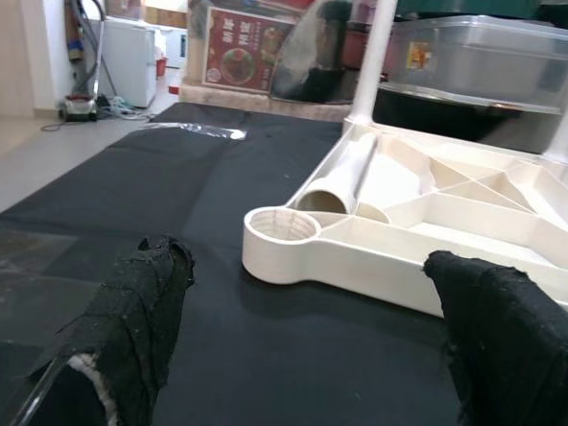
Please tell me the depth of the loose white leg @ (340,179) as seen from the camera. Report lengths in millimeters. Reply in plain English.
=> From the lens, the loose white leg @ (340,179) is about 348 mm away.
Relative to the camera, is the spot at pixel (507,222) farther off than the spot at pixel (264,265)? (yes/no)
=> yes
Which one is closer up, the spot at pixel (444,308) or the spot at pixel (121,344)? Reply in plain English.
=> Of the spot at pixel (121,344) and the spot at pixel (444,308), the one nearer the lens is the spot at pixel (121,344).
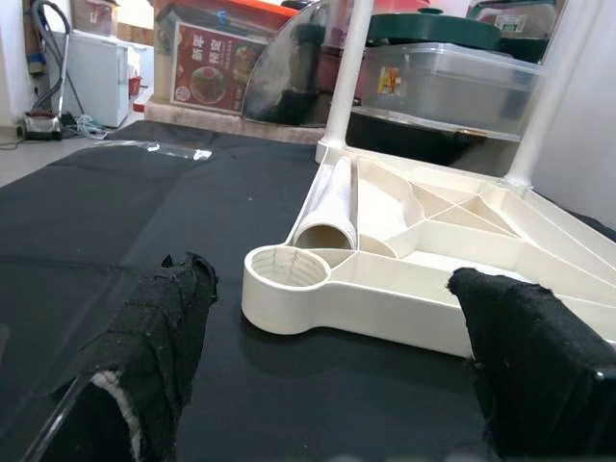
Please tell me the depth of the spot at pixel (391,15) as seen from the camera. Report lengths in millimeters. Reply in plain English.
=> From the lens, the spot at pixel (391,15) is about 804 mm away.
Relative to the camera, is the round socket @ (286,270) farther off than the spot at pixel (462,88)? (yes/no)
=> no
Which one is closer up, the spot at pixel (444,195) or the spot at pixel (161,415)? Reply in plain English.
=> Of the spot at pixel (161,415) and the spot at pixel (444,195), the one nearer the lens is the spot at pixel (161,415).
